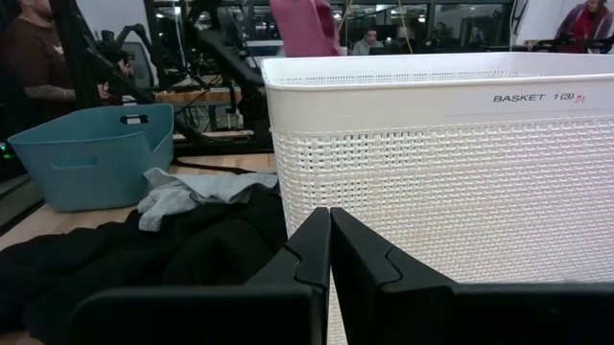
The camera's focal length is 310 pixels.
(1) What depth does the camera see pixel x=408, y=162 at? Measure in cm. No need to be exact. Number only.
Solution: 17
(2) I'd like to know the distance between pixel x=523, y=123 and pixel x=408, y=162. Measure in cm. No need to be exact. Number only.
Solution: 6
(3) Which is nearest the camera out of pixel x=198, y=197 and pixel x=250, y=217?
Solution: pixel x=250, y=217
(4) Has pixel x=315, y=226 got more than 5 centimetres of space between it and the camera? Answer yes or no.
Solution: yes
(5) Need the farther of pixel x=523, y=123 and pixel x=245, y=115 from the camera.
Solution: pixel x=245, y=115
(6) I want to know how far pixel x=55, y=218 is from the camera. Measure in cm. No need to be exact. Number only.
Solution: 47
